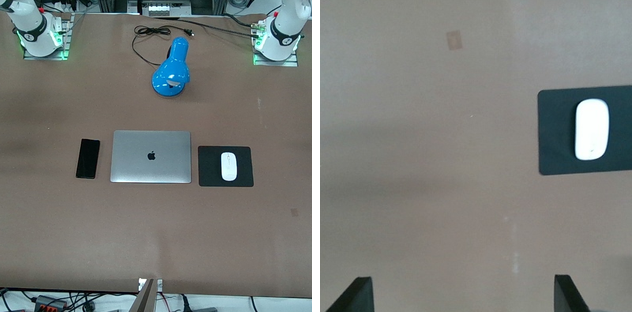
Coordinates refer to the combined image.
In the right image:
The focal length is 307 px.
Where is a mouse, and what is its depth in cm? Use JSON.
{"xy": [591, 129], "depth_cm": 56.8}
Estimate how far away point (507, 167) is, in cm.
59.5
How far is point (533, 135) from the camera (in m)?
0.578
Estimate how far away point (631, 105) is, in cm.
56.7
